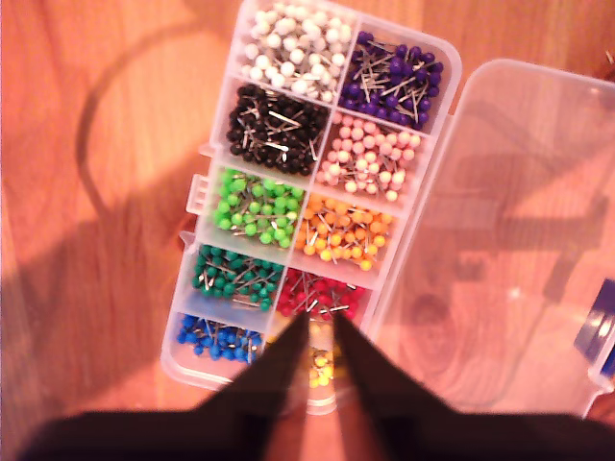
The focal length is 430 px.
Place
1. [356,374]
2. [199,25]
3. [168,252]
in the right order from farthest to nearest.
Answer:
[168,252], [199,25], [356,374]

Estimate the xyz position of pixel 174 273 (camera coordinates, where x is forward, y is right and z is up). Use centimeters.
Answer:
(15.9, -5.1, -1.5)

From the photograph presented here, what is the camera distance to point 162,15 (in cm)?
13.6

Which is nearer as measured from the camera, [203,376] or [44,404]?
[203,376]

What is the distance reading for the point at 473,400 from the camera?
0.570 feet

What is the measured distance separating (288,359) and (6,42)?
5.28 inches

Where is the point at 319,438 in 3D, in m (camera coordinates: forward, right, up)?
(0.179, 0.002, -0.084)

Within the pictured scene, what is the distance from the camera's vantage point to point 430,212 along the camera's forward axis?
153 mm

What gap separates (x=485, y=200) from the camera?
0.498ft

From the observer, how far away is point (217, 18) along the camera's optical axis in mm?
136

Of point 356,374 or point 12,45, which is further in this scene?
point 12,45

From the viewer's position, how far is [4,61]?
0.457 ft

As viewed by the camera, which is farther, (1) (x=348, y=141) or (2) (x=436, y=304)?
(2) (x=436, y=304)

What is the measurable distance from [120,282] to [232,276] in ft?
0.143

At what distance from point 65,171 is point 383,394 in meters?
0.128

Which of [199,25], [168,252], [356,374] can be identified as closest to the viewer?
[356,374]

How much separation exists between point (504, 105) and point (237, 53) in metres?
0.087

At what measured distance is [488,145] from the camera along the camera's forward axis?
0.481ft

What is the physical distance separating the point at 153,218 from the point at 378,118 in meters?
0.084

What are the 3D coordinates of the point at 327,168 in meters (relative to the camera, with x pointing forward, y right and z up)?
(0.140, 0.004, 0.021)

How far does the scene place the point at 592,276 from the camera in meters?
0.159

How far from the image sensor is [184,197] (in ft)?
0.497

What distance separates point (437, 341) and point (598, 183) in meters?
0.079
